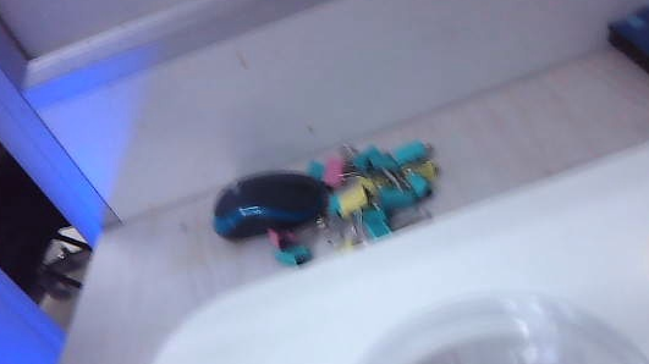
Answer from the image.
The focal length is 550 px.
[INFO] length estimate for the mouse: 9.7 centimeters
